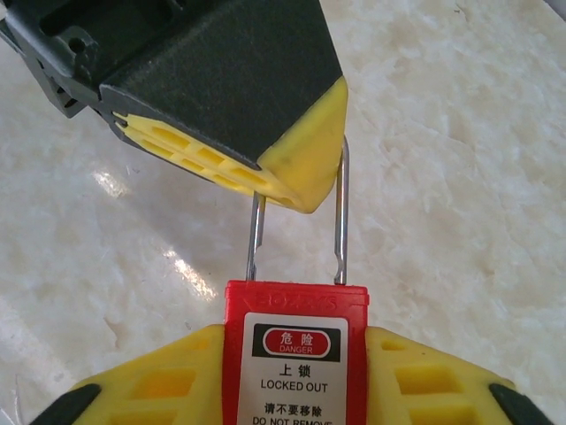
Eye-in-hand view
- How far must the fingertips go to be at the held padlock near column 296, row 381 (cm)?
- 1.3cm.
